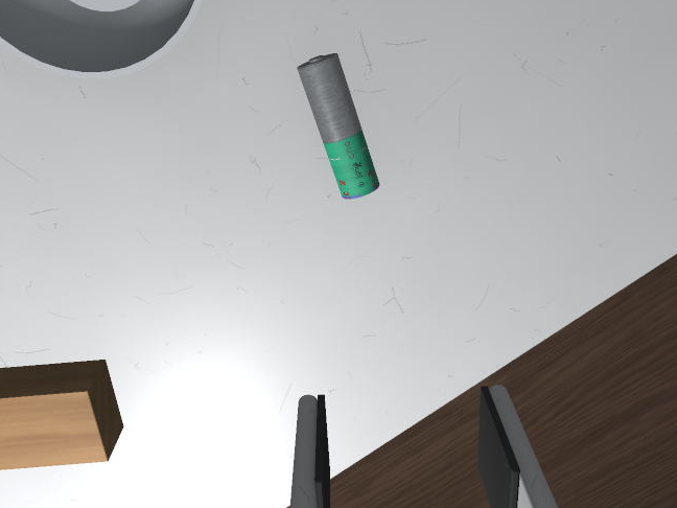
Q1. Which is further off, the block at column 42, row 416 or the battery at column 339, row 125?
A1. the block

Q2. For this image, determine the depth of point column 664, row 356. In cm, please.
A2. 135.6 centimeters

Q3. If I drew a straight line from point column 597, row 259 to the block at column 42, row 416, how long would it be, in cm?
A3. 33.0 centimeters

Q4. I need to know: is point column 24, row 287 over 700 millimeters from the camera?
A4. nope

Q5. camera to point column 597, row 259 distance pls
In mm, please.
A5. 369 millimeters

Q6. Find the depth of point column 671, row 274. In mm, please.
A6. 1279 millimeters

